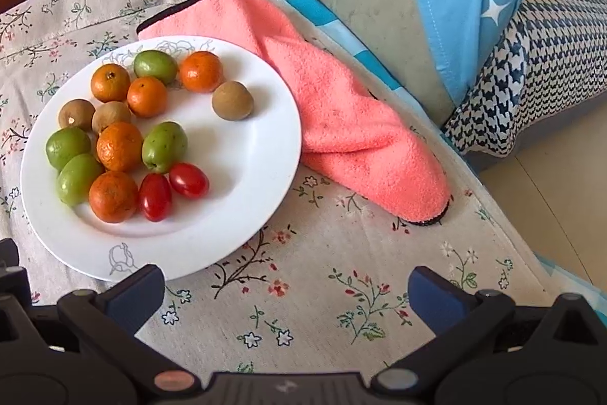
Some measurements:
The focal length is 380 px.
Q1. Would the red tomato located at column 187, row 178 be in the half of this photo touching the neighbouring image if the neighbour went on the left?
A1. yes

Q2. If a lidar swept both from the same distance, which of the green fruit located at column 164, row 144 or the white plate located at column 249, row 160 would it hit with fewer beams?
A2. the green fruit

